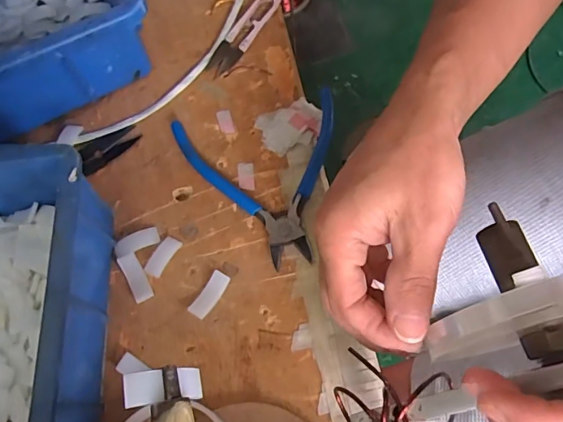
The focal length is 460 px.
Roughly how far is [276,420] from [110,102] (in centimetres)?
28.1

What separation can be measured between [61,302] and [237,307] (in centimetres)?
11.0

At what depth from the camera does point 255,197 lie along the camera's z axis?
0.340m

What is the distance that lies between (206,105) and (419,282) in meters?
0.239

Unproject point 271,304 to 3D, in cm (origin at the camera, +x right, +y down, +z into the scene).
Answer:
(-0.7, 6.3, 30.8)

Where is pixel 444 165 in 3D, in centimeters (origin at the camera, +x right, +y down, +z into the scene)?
(7.8, -2.2, 22.1)

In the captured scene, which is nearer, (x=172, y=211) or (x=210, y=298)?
(x=210, y=298)

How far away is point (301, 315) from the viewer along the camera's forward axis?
0.304 metres

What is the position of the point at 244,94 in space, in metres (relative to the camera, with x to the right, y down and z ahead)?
(-0.031, -0.097, 0.381)

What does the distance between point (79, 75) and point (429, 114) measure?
0.874ft

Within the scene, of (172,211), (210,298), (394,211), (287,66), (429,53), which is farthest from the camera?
(287,66)

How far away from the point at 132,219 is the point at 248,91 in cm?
14.1

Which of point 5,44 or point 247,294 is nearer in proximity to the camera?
point 247,294

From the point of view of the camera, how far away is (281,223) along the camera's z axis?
1.051ft

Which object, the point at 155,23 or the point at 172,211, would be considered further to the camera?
the point at 155,23

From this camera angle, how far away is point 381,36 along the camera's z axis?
1258mm

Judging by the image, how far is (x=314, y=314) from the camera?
303 millimetres

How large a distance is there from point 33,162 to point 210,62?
0.585 feet

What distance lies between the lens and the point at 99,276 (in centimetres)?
31.5

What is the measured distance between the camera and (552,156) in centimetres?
35.8

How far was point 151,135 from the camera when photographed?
1.218 ft

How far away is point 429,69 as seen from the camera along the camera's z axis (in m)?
0.238

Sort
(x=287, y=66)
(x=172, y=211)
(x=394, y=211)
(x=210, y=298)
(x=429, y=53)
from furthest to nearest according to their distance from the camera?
(x=287, y=66)
(x=172, y=211)
(x=210, y=298)
(x=429, y=53)
(x=394, y=211)
